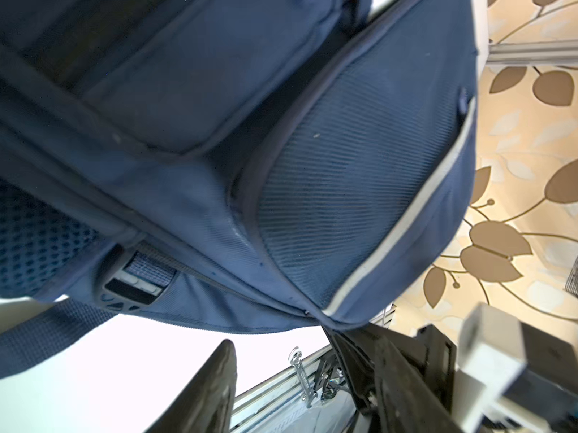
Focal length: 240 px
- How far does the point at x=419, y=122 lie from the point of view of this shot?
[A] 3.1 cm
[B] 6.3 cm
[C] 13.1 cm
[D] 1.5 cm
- C
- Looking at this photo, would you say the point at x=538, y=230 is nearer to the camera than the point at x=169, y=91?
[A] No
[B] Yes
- A
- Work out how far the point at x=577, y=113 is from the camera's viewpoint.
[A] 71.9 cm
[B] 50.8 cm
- B
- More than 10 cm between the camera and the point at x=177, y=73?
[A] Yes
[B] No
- B
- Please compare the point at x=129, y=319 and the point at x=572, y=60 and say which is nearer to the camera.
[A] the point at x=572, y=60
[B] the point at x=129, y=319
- B
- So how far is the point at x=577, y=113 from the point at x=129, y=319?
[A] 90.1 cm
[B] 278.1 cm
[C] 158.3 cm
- A
